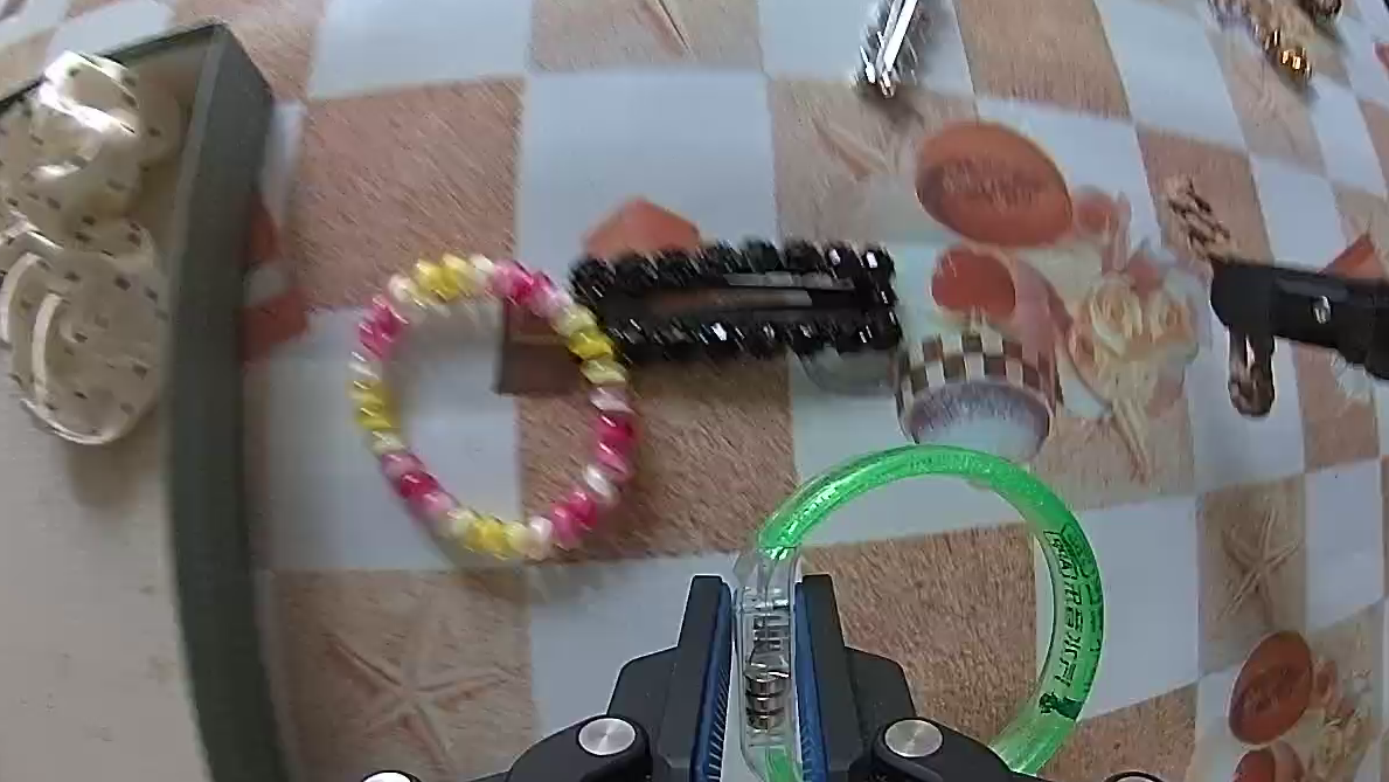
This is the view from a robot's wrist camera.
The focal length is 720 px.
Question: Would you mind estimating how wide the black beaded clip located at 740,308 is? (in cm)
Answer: 2.8 cm

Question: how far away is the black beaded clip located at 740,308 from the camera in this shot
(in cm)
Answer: 17.1 cm

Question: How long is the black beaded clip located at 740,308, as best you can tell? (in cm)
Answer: 7.7 cm

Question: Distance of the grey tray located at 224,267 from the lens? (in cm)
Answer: 13.8 cm

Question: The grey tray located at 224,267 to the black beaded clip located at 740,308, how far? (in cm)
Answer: 13.1 cm

